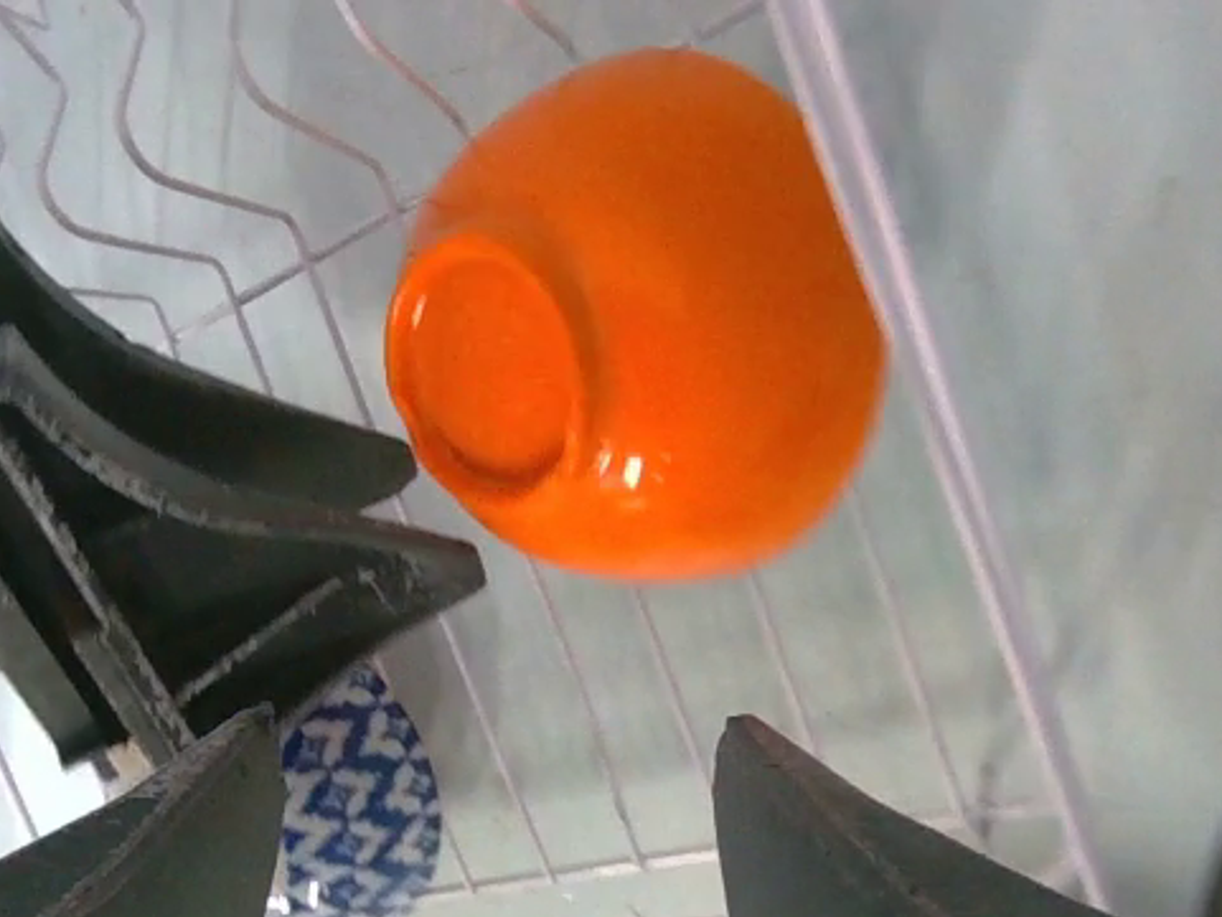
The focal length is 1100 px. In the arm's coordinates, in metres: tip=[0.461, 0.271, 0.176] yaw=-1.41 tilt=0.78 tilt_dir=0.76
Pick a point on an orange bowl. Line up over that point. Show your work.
Orange bowl: pixel (636, 349)
Going straight down, the gripper lands at: (734, 576)
Offset right in the image ~ -0.012 m
Offset up in the image ~ 0.049 m
Image right, in the arm's axes = (cos(yaw), sin(yaw)) = (cos(-1.41), sin(-1.41)) = (0.160, -0.987)
Image up, in the arm's axes = (-sin(yaw), cos(yaw)) = (0.987, 0.160)
Move = offset right * image right + offset up * image up = -0.012 * (0.160, -0.987) + 0.049 * (0.987, 0.160) = (0.046, 0.020) m
Goal = tip + move = (0.461, 0.271) + (0.046, 0.020) = (0.507, 0.291) m
Distance to move = sqrt(0.046**2 + 0.020**2) = 0.050 m
Lined up already (within 0.02 m)? 0.050 >= 0.02, so no
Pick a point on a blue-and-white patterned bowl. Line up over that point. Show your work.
Blue-and-white patterned bowl: pixel (359, 826)
Going straight down, the gripper lands at: (734, 576)
Offset right in the image ~ -0.105 m
Offset up in the image ~ -0.087 m
Image right, in the arm's axes = (cos(yaw), sin(yaw)) = (cos(-1.41), sin(-1.41)) = (0.160, -0.987)
Image up, in the arm's axes = (-sin(yaw), cos(yaw)) = (0.987, 0.160)
Move = offset right * image right + offset up * image up = -0.105 * (0.160, -0.987) + (-0.087) * (0.987, 0.160) = (-0.103, 0.090) m
Goal = tip + move = (0.461, 0.271) + (-0.103, 0.090) = (0.358, 0.361) m
Distance to move = sqrt((-0.103)**2 + 0.090**2) = 0.137 m
Lined up already (within 0.02 m)? 0.137 >= 0.02, so no
